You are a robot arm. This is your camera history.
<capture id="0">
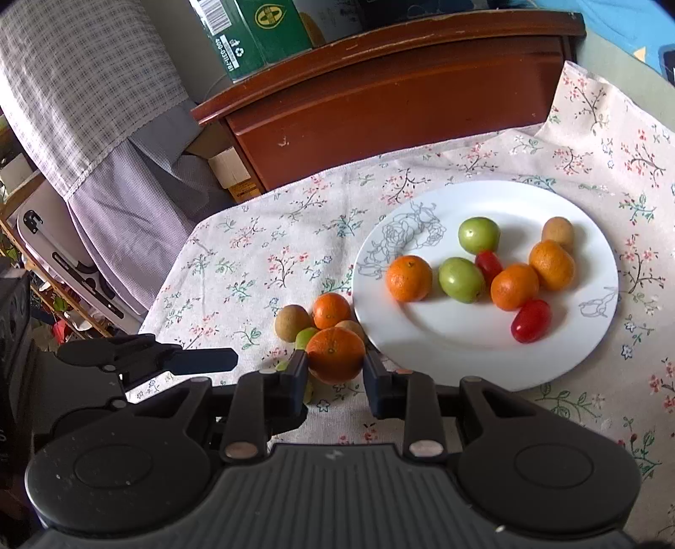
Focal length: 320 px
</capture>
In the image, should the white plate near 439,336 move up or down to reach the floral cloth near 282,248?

Up.

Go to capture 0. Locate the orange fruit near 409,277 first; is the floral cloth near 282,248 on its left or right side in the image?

Left.

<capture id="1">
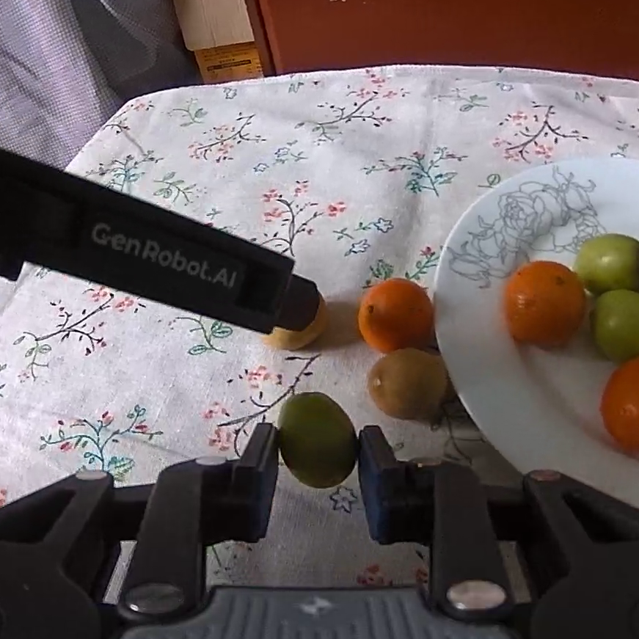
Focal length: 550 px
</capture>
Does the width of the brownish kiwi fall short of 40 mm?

Yep.

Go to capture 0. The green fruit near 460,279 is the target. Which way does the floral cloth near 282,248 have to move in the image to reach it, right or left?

Right.

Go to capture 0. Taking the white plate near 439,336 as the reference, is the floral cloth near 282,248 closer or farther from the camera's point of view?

Farther.

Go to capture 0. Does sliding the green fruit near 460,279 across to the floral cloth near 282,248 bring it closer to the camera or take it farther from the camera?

Farther.

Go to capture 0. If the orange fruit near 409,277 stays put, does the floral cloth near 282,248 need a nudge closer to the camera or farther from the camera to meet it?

Closer.

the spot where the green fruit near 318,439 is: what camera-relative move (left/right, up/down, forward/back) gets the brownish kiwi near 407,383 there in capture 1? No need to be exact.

31 mm left, 7 mm down, 50 mm back.

